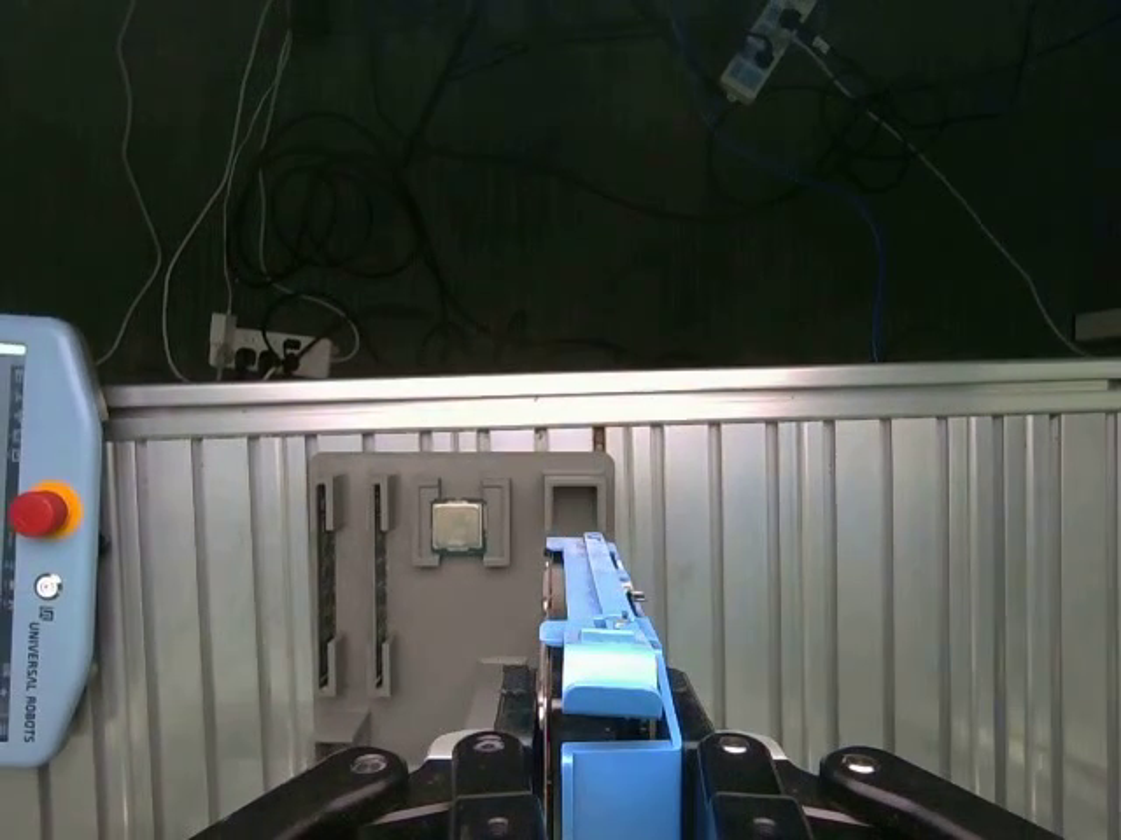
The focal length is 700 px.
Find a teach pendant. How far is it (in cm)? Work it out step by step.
Location: (35, 543)
Opposite edges: (51, 319), (51, 756)
Span in pixels = 756 - 319 = 437 px
Actual span ≈ 28.8 cm
Distance = focal length · actual span / span in pixels = 700 · 28.8 / 437 = 46.1 cm
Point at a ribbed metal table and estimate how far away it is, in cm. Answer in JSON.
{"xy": [876, 562], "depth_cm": 48.4}
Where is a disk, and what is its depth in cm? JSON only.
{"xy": [596, 639], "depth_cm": 13.4}
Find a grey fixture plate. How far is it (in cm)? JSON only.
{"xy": [459, 594], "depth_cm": 47.2}
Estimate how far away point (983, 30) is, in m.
1.29
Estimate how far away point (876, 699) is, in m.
0.49
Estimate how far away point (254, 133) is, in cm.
130.5
